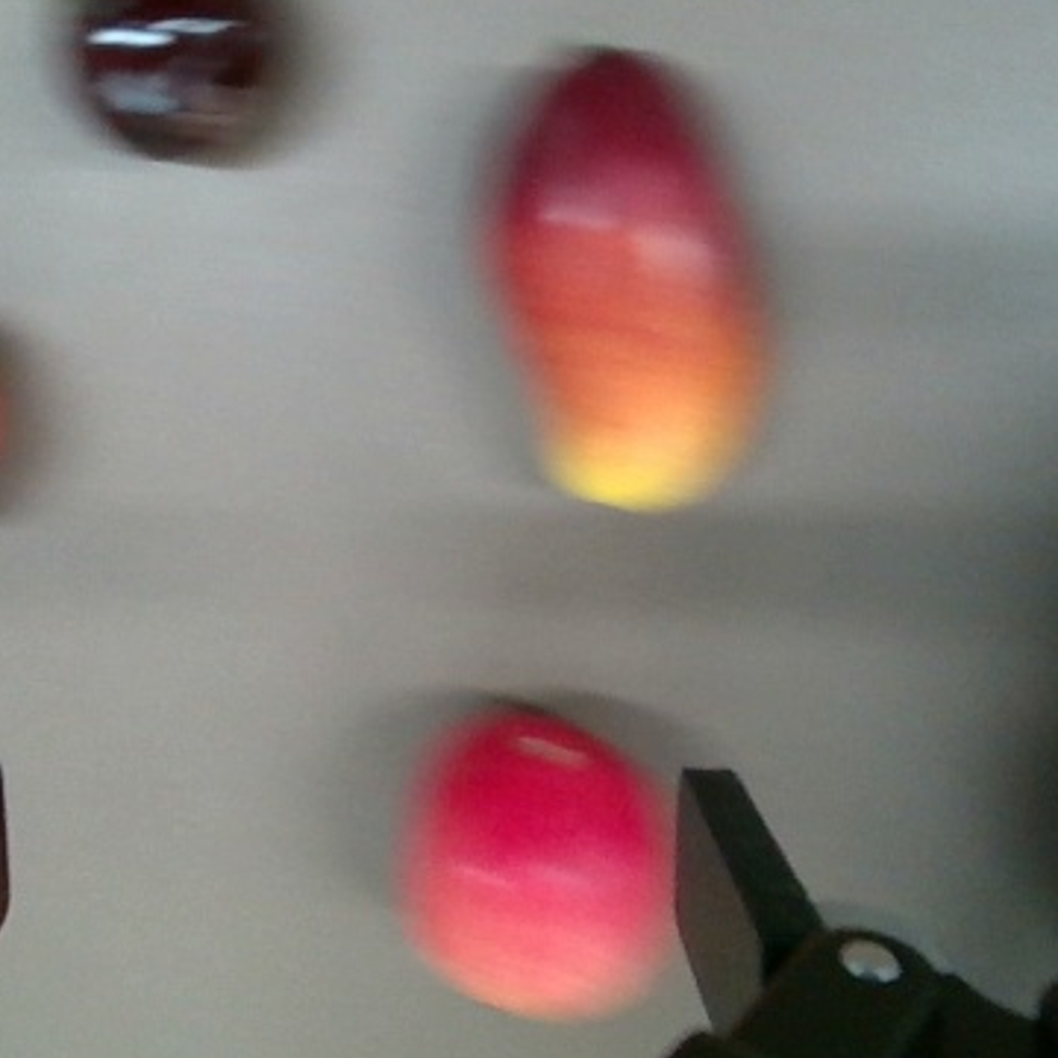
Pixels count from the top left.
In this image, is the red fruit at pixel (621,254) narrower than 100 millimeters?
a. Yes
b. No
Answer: a.
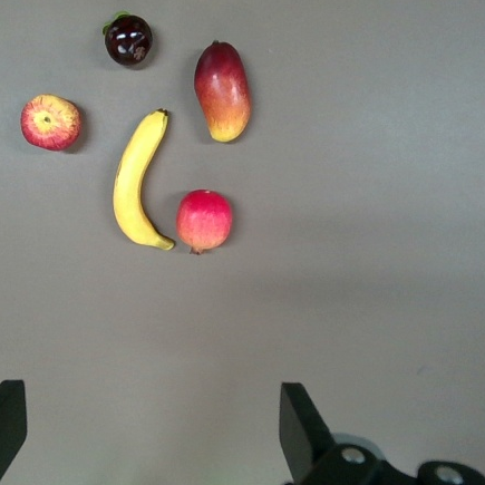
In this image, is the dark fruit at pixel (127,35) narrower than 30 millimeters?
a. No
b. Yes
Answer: a.
